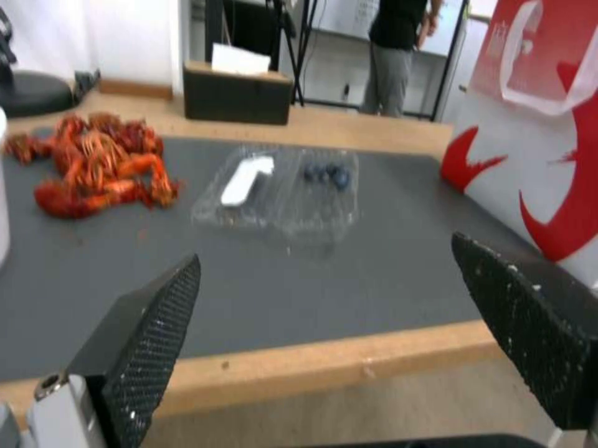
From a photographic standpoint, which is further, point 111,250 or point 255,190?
point 255,190

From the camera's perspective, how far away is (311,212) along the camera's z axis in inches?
17.13

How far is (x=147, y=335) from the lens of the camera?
80 millimetres

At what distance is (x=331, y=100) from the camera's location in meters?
3.15

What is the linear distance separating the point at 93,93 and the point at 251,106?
1.127 feet

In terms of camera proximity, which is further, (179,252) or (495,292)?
(179,252)

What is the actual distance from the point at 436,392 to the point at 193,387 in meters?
1.27

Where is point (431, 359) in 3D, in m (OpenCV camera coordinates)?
(0.127, 0.094, 0.288)

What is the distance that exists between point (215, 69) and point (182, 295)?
1.945 feet

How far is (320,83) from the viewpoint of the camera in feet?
10.00

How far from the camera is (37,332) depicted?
0.24m

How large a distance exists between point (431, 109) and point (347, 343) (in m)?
3.72

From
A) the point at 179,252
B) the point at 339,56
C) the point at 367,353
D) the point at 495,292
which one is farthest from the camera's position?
the point at 339,56

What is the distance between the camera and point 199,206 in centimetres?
39.5

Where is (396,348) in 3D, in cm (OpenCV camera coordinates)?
(9.2, 8.5, 28.5)

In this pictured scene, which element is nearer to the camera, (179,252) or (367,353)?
(367,353)

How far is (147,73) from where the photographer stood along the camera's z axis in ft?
2.25

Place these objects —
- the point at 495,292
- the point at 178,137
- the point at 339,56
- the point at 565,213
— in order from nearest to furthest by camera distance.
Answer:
1. the point at 495,292
2. the point at 565,213
3. the point at 178,137
4. the point at 339,56

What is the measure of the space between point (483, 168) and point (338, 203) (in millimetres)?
275

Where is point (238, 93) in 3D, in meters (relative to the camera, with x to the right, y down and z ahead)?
(-0.126, -0.213, 0.635)

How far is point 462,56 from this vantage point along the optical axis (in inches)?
120.05

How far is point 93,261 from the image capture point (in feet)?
0.98

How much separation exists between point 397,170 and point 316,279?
0.36 metres
